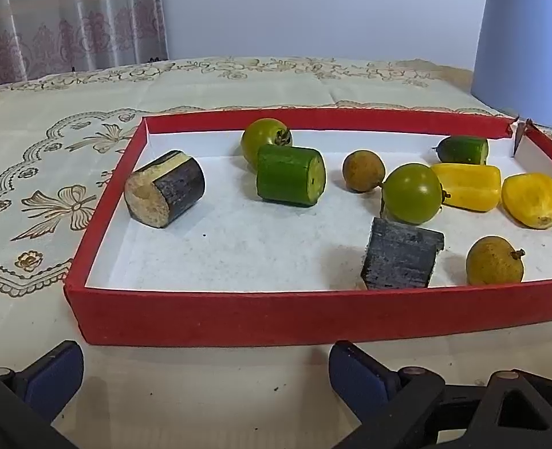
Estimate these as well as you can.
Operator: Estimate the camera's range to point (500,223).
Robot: 25.3 centimetres
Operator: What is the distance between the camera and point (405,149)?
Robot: 32.3 centimetres
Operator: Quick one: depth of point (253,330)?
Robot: 16.0 centimetres
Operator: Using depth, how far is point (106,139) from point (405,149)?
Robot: 25.1 centimetres
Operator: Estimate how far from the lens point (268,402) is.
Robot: 14.7 centimetres
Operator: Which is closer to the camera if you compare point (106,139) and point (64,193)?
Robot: Point (64,193)
